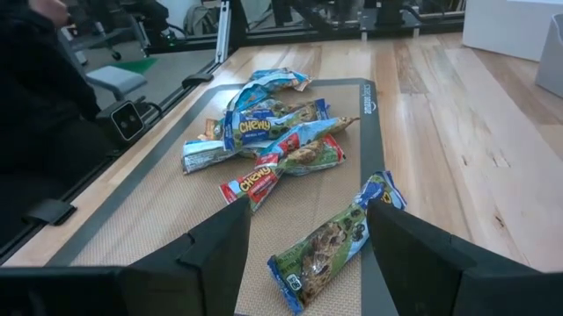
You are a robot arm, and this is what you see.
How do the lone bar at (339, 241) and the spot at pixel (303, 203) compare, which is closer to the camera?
the lone bar at (339, 241)
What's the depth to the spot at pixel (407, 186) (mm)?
270 millimetres
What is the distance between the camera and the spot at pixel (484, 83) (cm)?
40.6 centimetres
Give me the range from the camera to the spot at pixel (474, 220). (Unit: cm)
22.9 centimetres
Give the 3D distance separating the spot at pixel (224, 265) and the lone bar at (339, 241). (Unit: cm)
14.4 centimetres
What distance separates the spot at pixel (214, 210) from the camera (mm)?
279 millimetres
